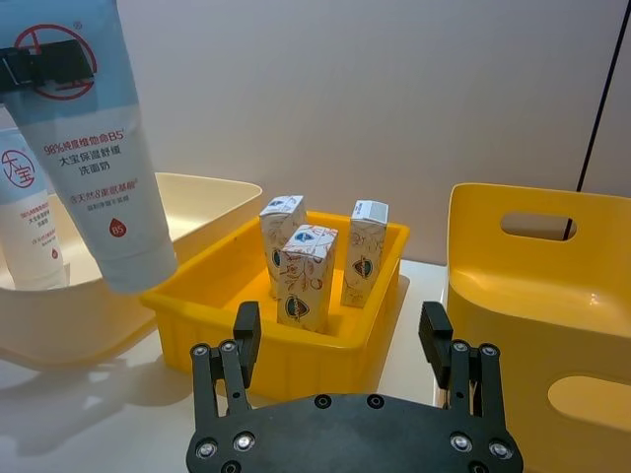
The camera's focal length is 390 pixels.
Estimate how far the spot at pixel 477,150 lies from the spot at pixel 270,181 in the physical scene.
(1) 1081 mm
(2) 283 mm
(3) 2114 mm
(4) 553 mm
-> 2
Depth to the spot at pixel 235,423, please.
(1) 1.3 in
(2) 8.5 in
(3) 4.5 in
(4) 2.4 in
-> 3
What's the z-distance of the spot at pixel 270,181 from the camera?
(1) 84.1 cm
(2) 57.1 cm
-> 2
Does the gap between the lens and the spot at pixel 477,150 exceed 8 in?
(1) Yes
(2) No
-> 1
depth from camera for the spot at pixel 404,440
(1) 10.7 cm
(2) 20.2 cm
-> 1
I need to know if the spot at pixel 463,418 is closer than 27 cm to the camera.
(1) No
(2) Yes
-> 2
